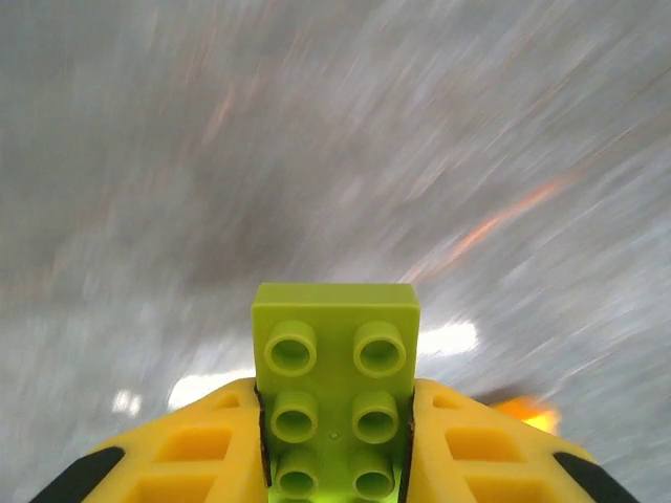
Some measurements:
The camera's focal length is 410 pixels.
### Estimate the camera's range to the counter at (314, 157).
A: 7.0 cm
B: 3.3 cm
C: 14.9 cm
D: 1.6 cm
C

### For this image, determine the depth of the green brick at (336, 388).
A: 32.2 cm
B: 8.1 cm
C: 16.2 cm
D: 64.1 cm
B

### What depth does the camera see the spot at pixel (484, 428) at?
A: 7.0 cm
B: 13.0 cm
A

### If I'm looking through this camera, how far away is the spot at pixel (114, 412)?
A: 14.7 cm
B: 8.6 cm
A

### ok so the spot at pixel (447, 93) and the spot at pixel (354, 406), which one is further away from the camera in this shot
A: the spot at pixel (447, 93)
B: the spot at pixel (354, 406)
A

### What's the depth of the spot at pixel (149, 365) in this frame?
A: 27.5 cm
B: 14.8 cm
B

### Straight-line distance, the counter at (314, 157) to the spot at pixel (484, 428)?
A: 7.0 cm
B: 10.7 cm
B

